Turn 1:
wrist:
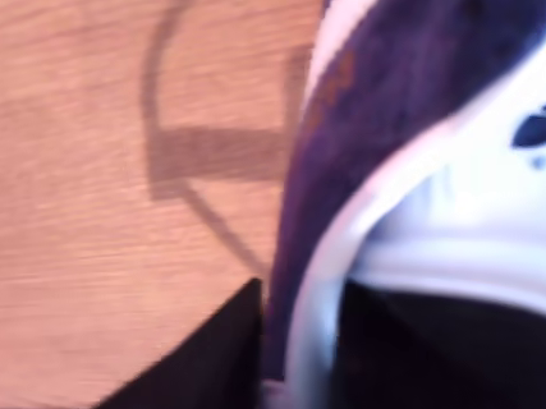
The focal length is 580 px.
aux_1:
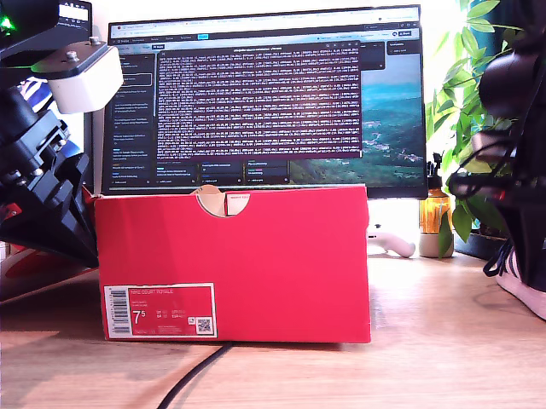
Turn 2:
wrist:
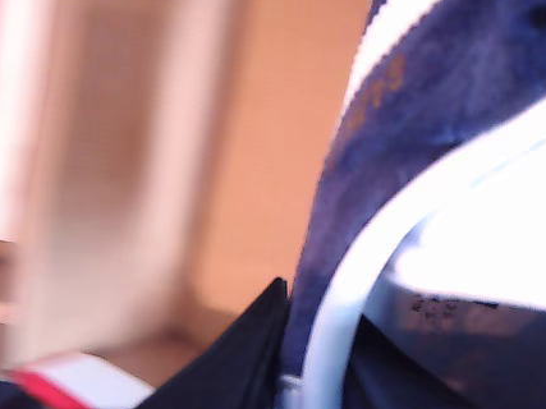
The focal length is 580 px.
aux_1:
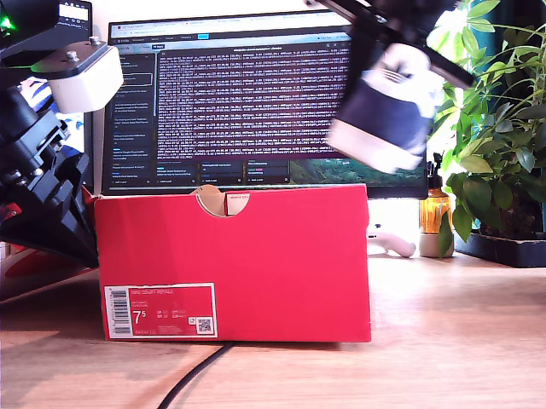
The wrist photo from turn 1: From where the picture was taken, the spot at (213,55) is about 14.4 cm away.
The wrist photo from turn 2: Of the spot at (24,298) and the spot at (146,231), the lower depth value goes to the spot at (24,298).
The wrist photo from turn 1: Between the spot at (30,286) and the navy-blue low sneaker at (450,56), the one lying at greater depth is the spot at (30,286).
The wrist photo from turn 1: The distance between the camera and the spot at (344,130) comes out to 7.5 cm.
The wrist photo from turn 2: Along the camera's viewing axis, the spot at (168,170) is 38.0 cm out.
